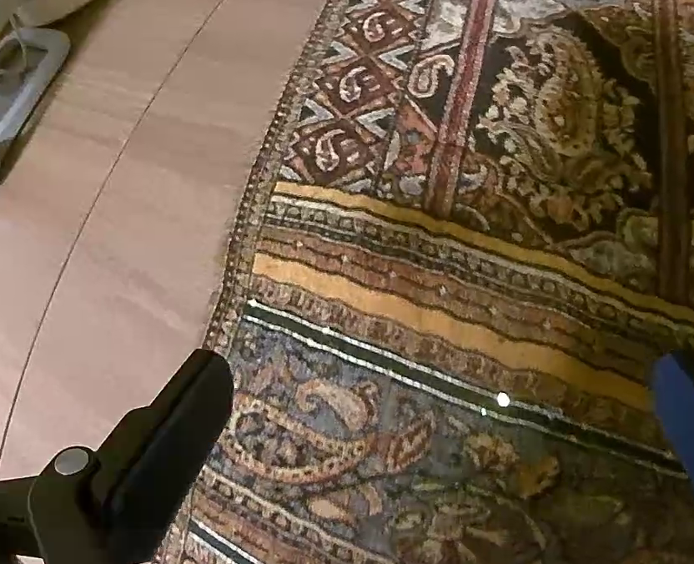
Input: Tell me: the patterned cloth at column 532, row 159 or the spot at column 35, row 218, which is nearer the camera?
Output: patterned cloth at column 532, row 159
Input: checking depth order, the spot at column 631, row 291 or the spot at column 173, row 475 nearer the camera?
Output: spot at column 173, row 475
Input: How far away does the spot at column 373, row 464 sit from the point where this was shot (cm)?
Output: 18.9
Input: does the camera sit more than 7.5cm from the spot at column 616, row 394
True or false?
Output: True.
